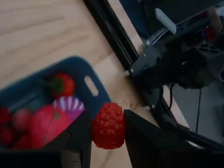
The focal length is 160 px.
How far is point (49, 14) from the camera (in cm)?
29.5
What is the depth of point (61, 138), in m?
0.066
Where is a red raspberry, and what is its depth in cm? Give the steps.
Location: (107, 125)
Endpoints: (108, 103), (108, 149)
Span in the image = 149 - 103 = 46 px
True span ≈ 2.8 cm
Distance from the camera = focal length · true span / span in the image = 160 · 2.8 / 46 = 9.7 cm
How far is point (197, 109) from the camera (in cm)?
340.6
